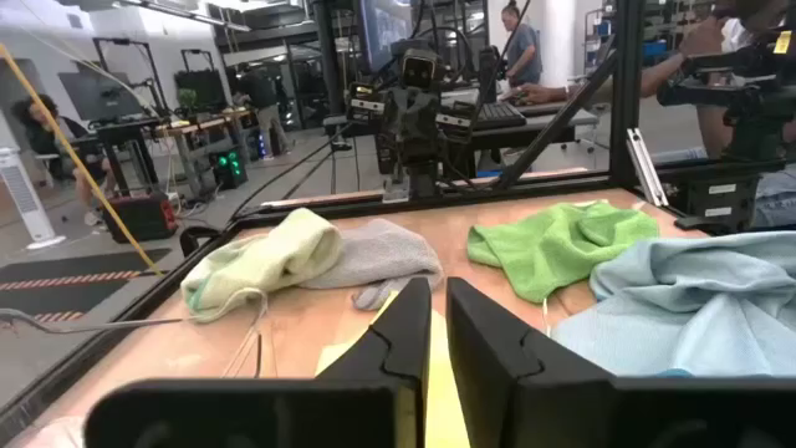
Q: Along the gripper's axis, how far is the pale green microfibre towel at (549,248) ahead of the jaws?
a: 328 mm b: 561 mm c: 191 mm d: 961 mm
A: a
Q: is the light blue towel at (692,315) left of the jaws
a: No b: Yes
A: a
Q: Along the approach direction, how far is the light blue towel at (692,315) past the fingertips?
a: 322 mm b: 131 mm c: 206 mm d: 503 mm
A: c
Q: My fingers vs the pale green microfibre towel at (549,248): how far apart, left to right?
a: 157 mm left b: 157 mm right
A: b
Q: Is the grey towel at (388,255) still farther away than 260 mm along the line the tool tip is pointing?
a: Yes b: No
A: a
